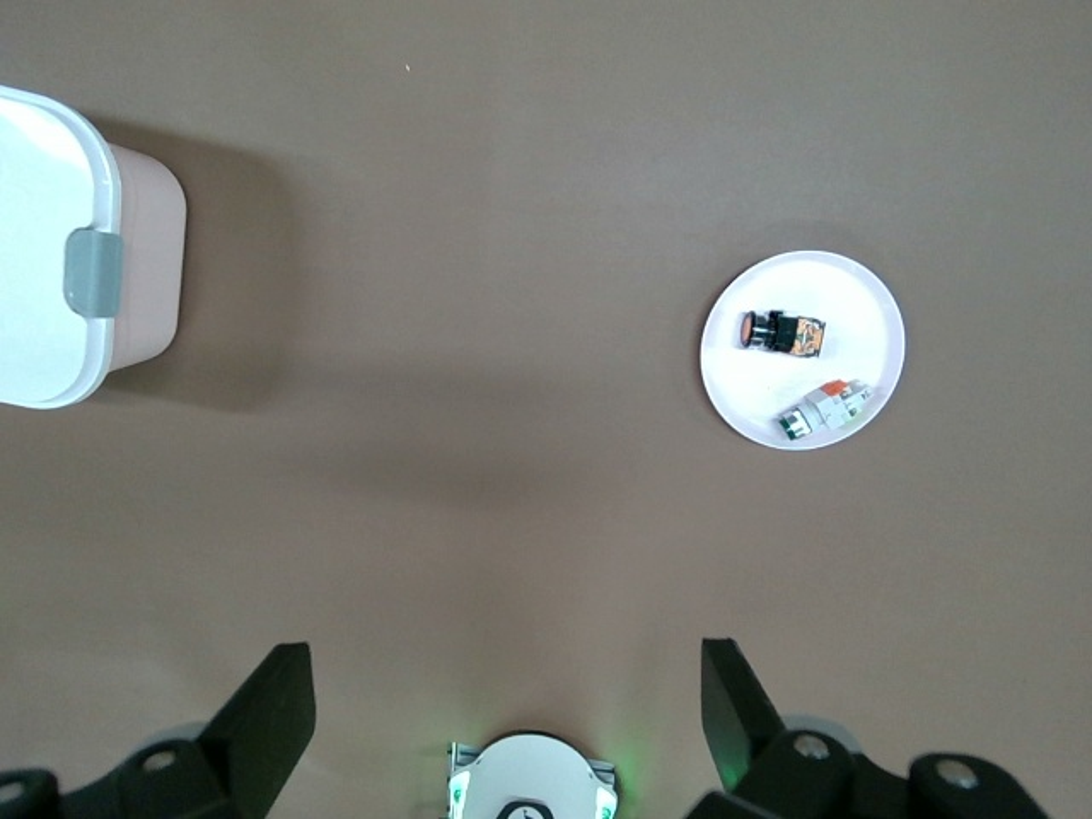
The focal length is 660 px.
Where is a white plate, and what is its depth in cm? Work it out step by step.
Location: (753, 384)
Opposite edges: (702, 350), (903, 350)
Size in pixels = 903 - 702 = 201 px
Real size ≈ 18.4 cm
Distance from the camera = focal length × real size / size in pixels = 660 × 18.4 / 201 = 60.4 cm
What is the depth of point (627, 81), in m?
0.59
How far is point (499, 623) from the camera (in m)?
0.70
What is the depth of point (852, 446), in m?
0.64
